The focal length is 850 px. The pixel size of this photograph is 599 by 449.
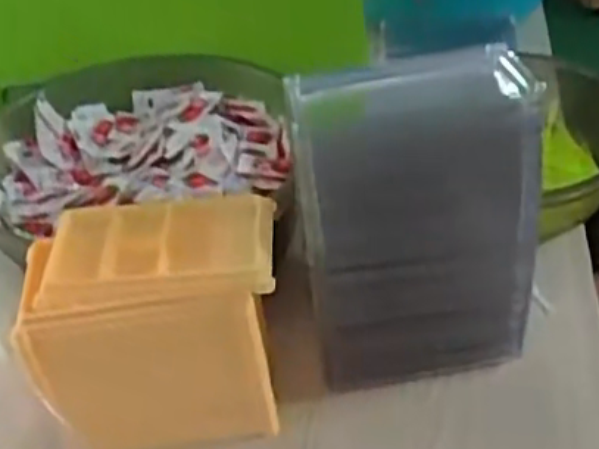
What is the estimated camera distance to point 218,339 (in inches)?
20.49

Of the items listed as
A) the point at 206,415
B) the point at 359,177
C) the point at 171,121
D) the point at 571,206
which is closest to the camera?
the point at 359,177

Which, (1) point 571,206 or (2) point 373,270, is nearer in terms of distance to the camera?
(2) point 373,270

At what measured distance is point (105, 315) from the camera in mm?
499

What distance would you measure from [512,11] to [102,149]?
50.1 cm

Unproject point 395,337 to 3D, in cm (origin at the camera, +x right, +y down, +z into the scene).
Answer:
(6.3, 7.4, 56.1)

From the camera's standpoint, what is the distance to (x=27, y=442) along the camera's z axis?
0.544 meters

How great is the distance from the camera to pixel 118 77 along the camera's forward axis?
83.3 centimetres

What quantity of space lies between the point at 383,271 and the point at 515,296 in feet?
0.301

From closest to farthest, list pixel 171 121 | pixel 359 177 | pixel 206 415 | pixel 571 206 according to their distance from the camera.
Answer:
pixel 359 177 < pixel 206 415 < pixel 571 206 < pixel 171 121

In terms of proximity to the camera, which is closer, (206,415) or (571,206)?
(206,415)

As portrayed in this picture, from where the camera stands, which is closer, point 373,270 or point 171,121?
point 373,270

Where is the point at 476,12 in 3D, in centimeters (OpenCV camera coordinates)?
(20.1, -24.1, 96.5)

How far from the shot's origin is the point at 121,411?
53.4cm

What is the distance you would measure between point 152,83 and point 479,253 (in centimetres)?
42.4

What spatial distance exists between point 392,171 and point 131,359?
19.4 centimetres

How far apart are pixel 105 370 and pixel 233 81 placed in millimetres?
367

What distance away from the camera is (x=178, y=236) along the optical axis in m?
0.531

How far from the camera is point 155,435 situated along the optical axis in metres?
0.551

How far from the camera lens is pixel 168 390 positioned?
536 millimetres

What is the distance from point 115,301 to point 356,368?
0.173m

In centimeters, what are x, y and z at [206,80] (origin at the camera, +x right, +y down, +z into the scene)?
(-8.8, -13.7, 81.1)

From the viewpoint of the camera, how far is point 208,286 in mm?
493
